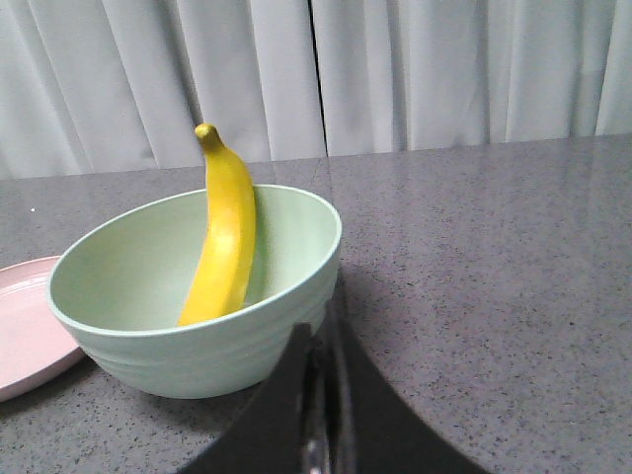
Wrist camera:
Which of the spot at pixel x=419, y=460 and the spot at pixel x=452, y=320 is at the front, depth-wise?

spot at pixel x=419, y=460

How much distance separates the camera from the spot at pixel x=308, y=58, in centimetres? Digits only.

69.7

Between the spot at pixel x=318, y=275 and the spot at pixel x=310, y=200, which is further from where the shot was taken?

spot at pixel x=310, y=200

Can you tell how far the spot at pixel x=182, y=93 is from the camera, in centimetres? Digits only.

74.8

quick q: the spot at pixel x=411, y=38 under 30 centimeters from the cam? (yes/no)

No.

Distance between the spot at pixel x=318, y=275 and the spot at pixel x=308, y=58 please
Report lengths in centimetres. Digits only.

49.3

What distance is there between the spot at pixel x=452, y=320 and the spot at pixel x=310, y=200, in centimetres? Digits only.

14.4

